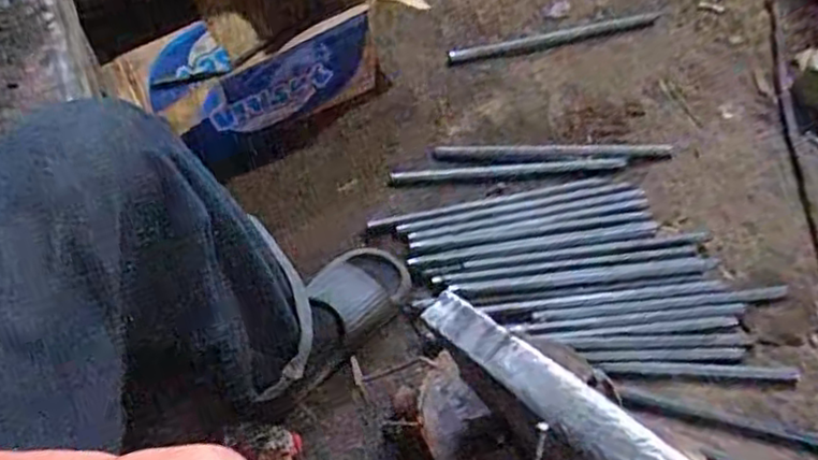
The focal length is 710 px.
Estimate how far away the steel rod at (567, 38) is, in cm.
109.3
